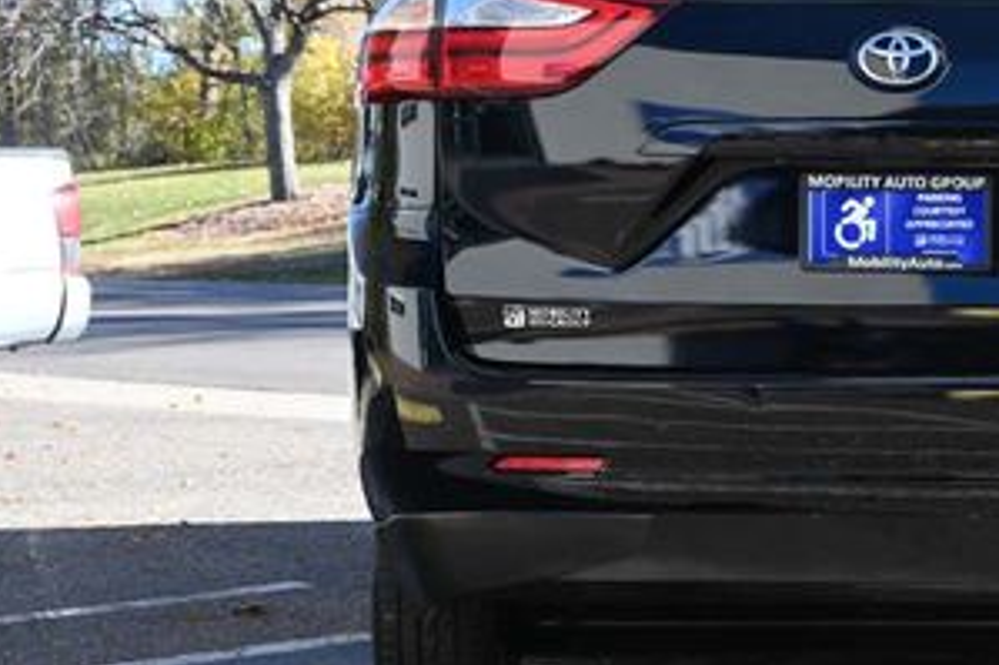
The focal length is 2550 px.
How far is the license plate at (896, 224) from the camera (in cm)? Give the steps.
Edge pixels: (802, 222), (990, 222)
True span ≈ 30.8 cm
Span in pixels = 990 − 802 = 188 px
Distance = focal length × true span ÷ span in pixels = 2550 × 30.8 ÷ 188 = 417.8 cm
